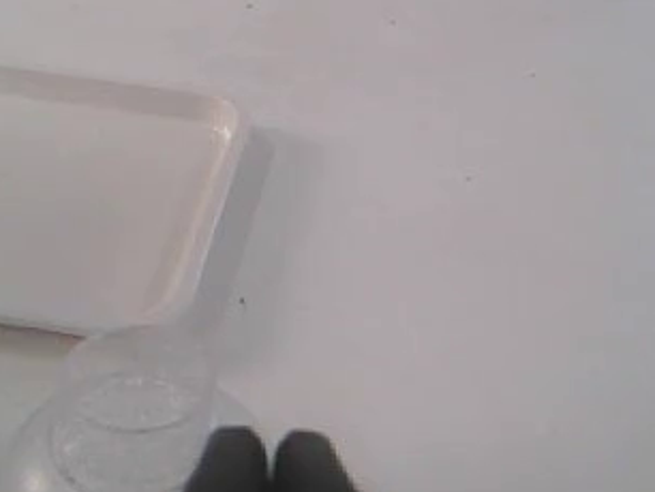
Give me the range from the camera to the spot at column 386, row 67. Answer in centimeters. 58.2 centimeters from the camera.
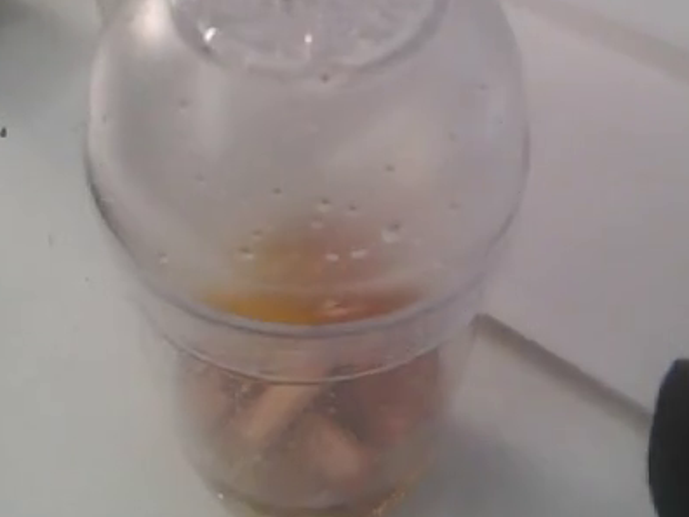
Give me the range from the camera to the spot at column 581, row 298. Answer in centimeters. 33.5 centimeters from the camera.
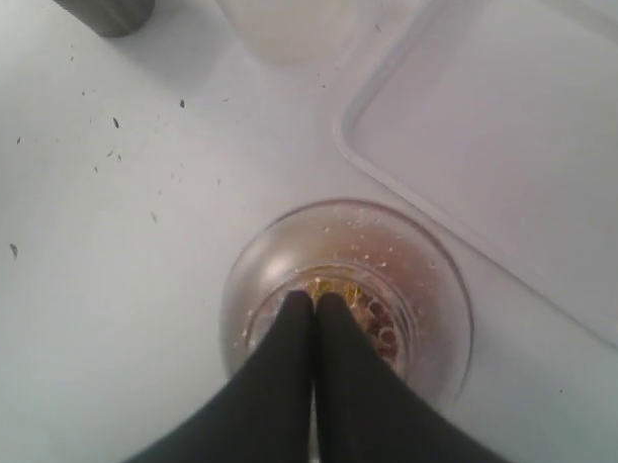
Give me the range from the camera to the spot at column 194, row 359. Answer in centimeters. 34.1 centimeters from the camera.
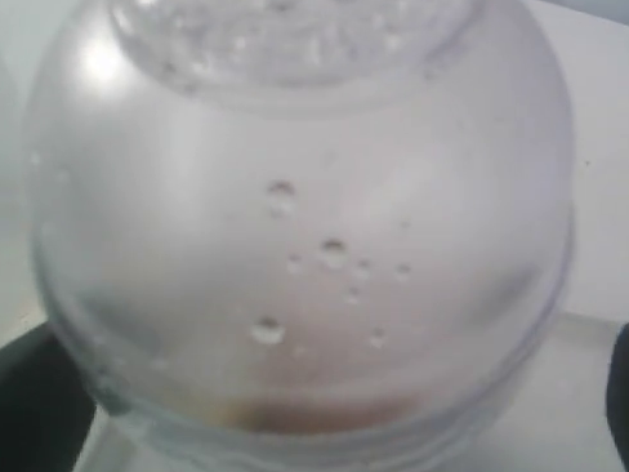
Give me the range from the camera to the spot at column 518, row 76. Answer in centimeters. 36.0 centimeters from the camera.
